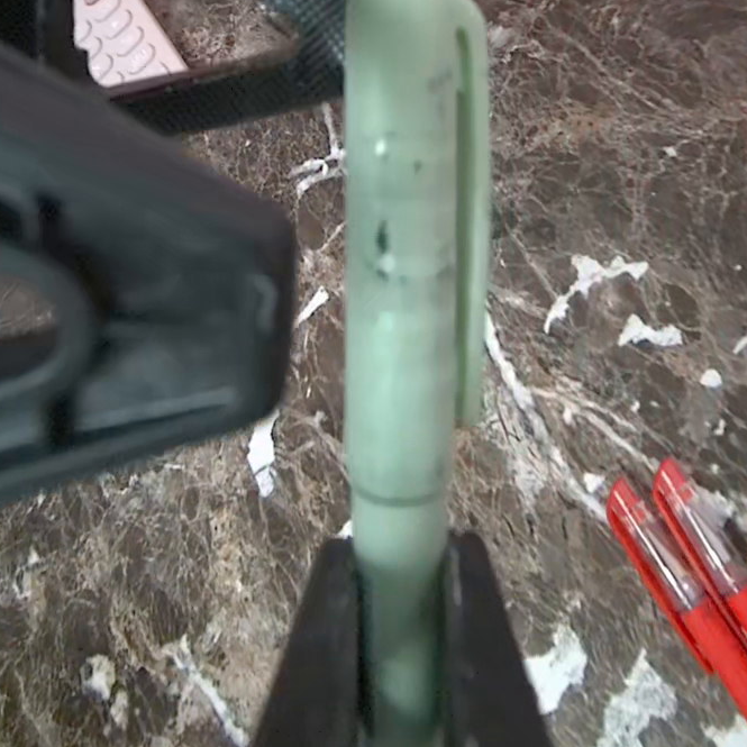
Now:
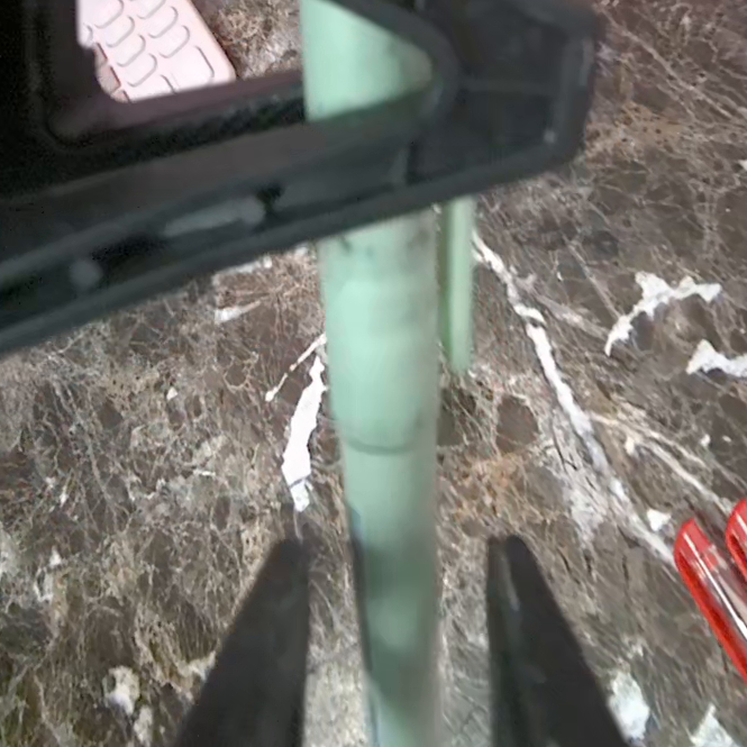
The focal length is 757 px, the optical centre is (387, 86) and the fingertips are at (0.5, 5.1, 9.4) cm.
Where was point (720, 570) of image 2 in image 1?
[648, 523]
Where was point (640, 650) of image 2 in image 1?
[578, 604]
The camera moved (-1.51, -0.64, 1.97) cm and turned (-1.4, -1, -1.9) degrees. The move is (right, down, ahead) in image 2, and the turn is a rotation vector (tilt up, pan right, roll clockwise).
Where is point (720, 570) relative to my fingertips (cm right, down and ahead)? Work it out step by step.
In image 1: (648, 523)
Lens distortion: small
Without the rotation = (648, 523) rotated by (1.4, 1, 1.9) degrees = (645, 510)
Parallax in x = 645 - 720 = -75 px
Pixels from centre = 645 - 387 = 258 px
Depth = (focal length · move right - pixels from centre · move ahead) / parallax = (757 · (-1.51) - 258 · 1.97) / (-75) = (-1143.07 - 508.26) / (-75) = -1651.33 / (-75) = 22.0 cm
Right of the camera ≈ 9.7 cm
Down from the camera ≈ 13.1 cm
Offset = (right, down, depth) - fingertips = (9.7, 13.1, 22.0) - (0.5, 5.1, 9.4) = (9.2, 8.0, 12.6) cm
Between the fingers? no
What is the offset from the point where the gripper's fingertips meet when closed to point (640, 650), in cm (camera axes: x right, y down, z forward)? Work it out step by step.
In image 1: (578, 604)
Lens distortion: small
Without the rotation = (578, 604) rotated by (1.4, 1, 1.9) degrees = (572, 586)
Parallax in x = 572 - 640 = -68 px
Pixels from centre = 572 - 387 = 185 px
Depth = (focal length · move right - pixels from centre · move ahead) / parallax = (757 · (-1.51) - 185 · 1.97) / (-68) = (-1143.07 - 364.45) / (-68) = -1507.52 / (-68) = 22.2 cm
Right of the camera ≈ 7.4 cm
Down from the camera ≈ 15.5 cm
Offset = (right, down, depth) - fingertips = (7.4, 15.5, 22.2) - (0.5, 5.1, 9.4) = (6.9, 10.4, 12.8) cm
Between the fingers? no
